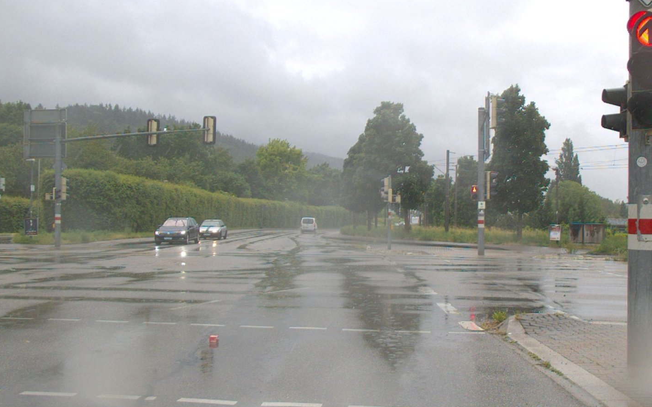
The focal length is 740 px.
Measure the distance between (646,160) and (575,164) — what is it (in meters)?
34.7

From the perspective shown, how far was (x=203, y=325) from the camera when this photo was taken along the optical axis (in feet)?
33.3

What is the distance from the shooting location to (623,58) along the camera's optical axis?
7.66m

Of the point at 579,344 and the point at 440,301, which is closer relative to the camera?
the point at 579,344

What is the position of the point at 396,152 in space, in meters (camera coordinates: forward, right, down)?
(52.33, 5.02, -3.42)

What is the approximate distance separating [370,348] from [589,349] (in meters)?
2.47

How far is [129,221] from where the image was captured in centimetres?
5212

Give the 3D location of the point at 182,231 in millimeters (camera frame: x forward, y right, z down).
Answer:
(41956, -8099, 1524)

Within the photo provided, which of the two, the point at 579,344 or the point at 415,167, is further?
the point at 415,167

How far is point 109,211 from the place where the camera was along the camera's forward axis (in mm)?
50127

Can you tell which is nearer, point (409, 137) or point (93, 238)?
point (93, 238)

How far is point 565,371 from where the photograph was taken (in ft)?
23.6

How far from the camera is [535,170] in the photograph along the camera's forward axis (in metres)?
45.2

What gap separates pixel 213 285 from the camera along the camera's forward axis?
51.8ft

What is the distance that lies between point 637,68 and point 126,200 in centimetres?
4743

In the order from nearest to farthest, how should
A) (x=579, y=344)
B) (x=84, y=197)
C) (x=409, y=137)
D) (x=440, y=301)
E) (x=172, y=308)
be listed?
(x=579, y=344) → (x=172, y=308) → (x=440, y=301) → (x=84, y=197) → (x=409, y=137)

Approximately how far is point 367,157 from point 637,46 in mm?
45786

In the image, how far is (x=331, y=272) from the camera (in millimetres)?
19785

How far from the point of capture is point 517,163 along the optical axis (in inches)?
1780

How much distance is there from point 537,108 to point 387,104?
12.2 m

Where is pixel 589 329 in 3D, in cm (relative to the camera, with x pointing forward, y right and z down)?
(986, 353, 161)

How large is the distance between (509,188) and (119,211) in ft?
84.4

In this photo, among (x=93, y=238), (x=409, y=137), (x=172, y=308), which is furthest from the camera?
(x=409, y=137)
